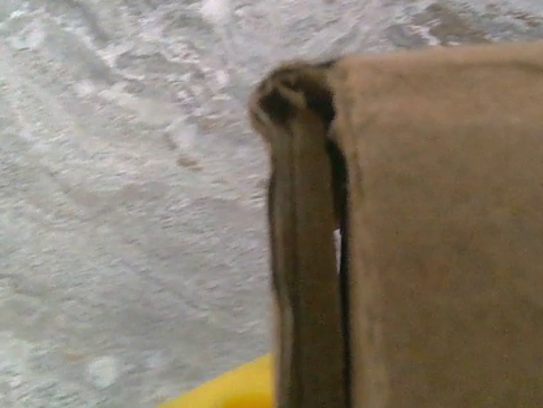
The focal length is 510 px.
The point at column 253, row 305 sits 18.2 cm from the camera.
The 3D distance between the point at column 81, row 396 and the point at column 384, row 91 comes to 16.1 cm.
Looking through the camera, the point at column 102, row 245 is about 20.2 cm away.
